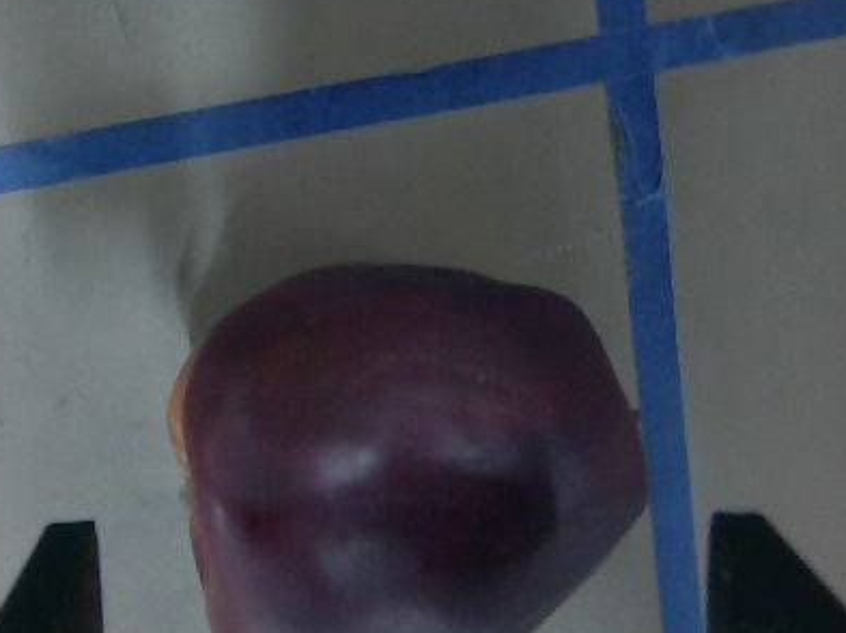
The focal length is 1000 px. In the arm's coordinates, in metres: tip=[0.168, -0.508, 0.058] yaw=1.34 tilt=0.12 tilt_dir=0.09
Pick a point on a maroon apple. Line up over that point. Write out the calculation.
Maroon apple: pixel (407, 440)
Where the gripper would land: (397, 538)
Error right in the picture ≈ 0.002 m
Error up in the picture ≈ 0.017 m
Picture right, in the arm's axes = (cos(yaw), sin(yaw)) = (cos(1.34), sin(1.34)) = (0.229, 0.973)
Picture up, in the arm's axes = (-sin(yaw), cos(yaw)) = (-0.973, 0.229)
Move = error right × picture right + error up × picture up = 0.002 × (0.229, 0.973) + 0.017 × (-0.973, 0.229) = (-0.016, 0.006) m
Target = tip + move = (0.168, -0.508) + (-0.016, 0.006) = (0.152, -0.502) m
Distance to move = √((-0.016)² + 0.006²) = 0.017 m
Lined up before the move (within 0.02 m)? 0.017 < 0.02, so yes
